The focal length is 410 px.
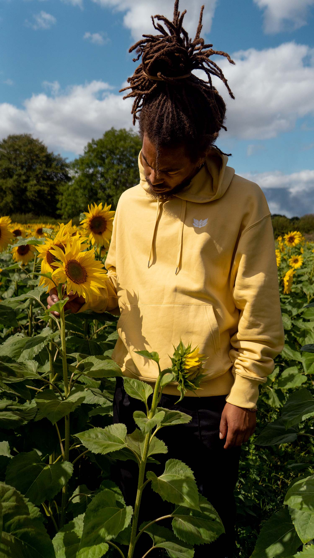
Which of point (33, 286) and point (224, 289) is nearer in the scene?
point (224, 289)

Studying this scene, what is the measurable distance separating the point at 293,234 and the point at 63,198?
39563 millimetres

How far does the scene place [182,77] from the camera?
5.48 feet

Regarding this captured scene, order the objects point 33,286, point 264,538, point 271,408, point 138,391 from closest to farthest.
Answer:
point 138,391, point 264,538, point 33,286, point 271,408

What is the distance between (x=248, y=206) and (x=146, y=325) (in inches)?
26.1

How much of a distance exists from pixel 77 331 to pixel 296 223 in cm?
2251

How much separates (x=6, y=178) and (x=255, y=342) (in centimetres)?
5166

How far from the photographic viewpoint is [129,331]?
72.7 inches

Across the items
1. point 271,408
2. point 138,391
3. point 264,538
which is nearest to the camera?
point 138,391

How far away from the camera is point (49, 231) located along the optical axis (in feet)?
6.74

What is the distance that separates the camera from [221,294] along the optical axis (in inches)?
70.1

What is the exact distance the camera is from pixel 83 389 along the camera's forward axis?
157 cm

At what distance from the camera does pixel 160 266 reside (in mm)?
1806

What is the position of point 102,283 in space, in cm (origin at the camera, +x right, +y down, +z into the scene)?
(-24, 2, 177)

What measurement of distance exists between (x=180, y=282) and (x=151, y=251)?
8.7 inches

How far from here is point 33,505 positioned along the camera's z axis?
1.08 metres

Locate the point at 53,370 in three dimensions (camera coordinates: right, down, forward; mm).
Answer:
(-464, 407, 1832)

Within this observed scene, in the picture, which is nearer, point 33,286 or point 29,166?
point 33,286

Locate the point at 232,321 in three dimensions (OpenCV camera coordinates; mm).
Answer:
(326, 183, 1781)

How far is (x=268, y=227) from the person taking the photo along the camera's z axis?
1713mm

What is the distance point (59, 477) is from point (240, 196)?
4.14ft

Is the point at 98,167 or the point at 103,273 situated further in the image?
the point at 98,167

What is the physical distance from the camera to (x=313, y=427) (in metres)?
3.38
